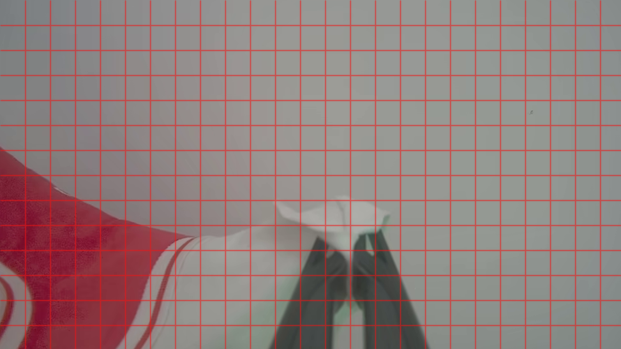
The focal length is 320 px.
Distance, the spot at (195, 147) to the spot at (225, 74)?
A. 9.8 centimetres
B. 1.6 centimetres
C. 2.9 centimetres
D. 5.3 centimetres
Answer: A
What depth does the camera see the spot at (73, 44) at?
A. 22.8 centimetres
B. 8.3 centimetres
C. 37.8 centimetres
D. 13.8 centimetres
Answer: C
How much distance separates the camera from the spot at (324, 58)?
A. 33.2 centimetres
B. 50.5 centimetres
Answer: A
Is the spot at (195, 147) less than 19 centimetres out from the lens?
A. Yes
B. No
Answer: B
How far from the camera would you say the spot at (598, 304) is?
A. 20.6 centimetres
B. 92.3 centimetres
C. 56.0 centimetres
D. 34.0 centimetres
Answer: D
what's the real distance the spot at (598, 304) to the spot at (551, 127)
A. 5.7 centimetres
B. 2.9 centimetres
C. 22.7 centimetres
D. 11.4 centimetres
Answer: C
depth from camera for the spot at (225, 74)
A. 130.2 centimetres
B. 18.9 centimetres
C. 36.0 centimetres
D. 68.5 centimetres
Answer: C
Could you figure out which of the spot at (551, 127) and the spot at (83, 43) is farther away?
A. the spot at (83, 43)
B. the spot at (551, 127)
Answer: A
